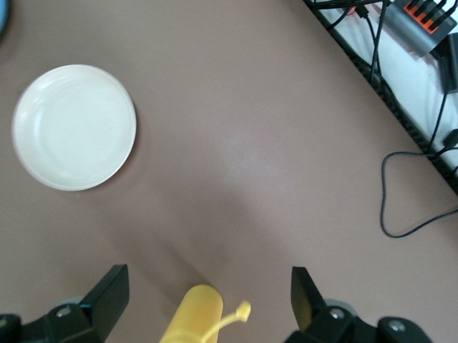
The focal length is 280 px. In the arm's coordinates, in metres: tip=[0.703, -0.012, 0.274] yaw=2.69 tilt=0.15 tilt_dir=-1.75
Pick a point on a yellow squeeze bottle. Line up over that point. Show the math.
Yellow squeeze bottle: pixel (196, 323)
Where the gripper would land: (229, 215)
Error right in the image ≈ -0.037 m
Error up in the image ≈ -0.114 m
Image right, in the arm's axes = (cos(yaw), sin(yaw)) = (cos(2.69), sin(2.69)) = (-0.900, 0.436)
Image up, in the arm's axes = (-sin(yaw), cos(yaw)) = (-0.436, -0.900)
Move = error right × image right + error up × image up = -0.037 × (-0.900, 0.436) + (-0.114) × (-0.436, -0.900) = (0.083, 0.086) m
New position = tip + move = (0.703, -0.012) + (0.083, 0.086) = (0.786, 0.074) m
Distance to move = √(0.083² + 0.086²) = 0.120 m
Lined up before the move (within 0.02 m)? 0.120 ≥ 0.02, so no
